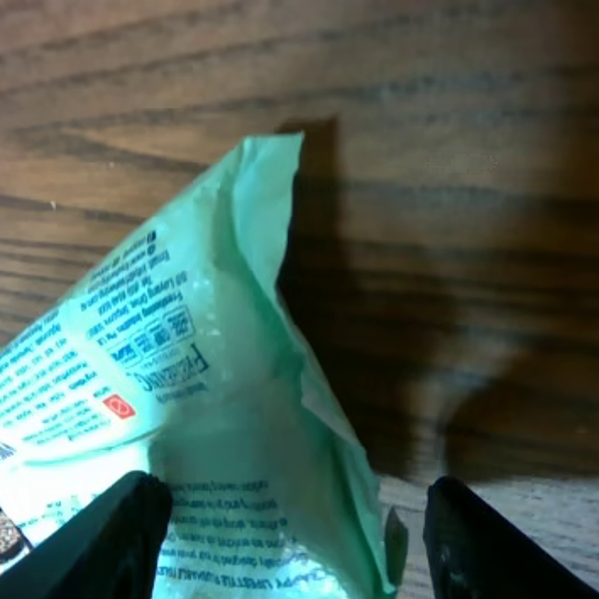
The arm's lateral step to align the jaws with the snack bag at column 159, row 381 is 22 millimeters to the left.
